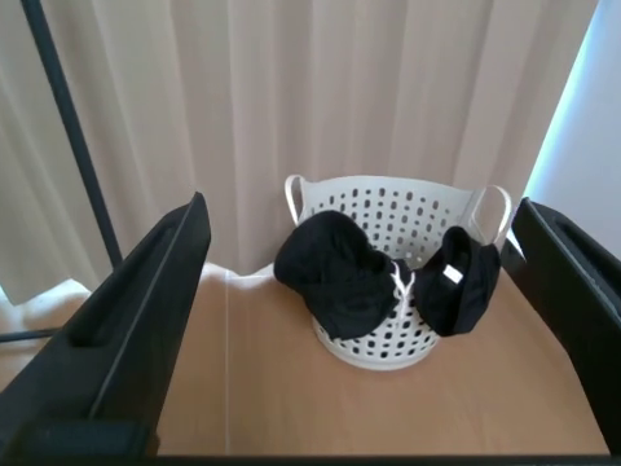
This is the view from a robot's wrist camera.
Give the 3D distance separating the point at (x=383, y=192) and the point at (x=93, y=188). 64.6 cm
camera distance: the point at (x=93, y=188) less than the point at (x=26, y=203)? Yes
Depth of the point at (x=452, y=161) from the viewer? 104.0 cm
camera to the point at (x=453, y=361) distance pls 98.3 cm
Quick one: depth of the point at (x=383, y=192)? 105.5 cm
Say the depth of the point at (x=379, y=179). 103.9 cm
